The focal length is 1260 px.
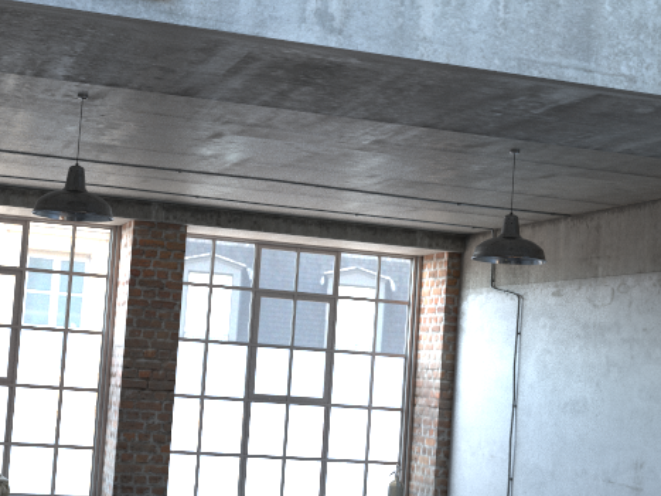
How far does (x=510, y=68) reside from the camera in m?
4.59

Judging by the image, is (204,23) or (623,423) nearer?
(204,23)

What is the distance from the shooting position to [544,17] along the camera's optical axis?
4655 mm

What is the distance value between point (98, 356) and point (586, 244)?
5169 millimetres

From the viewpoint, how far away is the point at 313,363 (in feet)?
45.5

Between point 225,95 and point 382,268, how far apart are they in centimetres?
909

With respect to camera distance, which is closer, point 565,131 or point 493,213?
point 565,131

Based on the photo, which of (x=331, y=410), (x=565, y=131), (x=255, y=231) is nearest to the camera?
(x=565, y=131)

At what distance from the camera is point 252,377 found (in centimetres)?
1360

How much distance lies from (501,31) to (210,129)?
420 cm

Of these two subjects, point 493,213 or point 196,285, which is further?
point 196,285

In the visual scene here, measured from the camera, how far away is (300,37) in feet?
14.2

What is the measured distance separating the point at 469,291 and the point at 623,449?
3.36 meters

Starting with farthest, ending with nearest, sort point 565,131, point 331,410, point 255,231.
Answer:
point 331,410
point 255,231
point 565,131

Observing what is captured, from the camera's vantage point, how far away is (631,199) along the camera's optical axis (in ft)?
34.3

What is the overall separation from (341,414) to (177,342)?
2329mm

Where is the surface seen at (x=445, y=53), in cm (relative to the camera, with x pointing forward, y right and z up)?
(451, 40, 69)

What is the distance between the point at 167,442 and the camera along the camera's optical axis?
12.5 m

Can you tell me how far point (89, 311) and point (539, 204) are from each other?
4896 millimetres

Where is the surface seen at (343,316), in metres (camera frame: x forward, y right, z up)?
(14.03, 0.14, -0.77)

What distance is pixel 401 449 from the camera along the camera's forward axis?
14.1m

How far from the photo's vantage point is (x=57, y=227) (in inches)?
513

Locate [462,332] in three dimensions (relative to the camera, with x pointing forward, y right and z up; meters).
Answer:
(13.49, 1.40, -0.90)
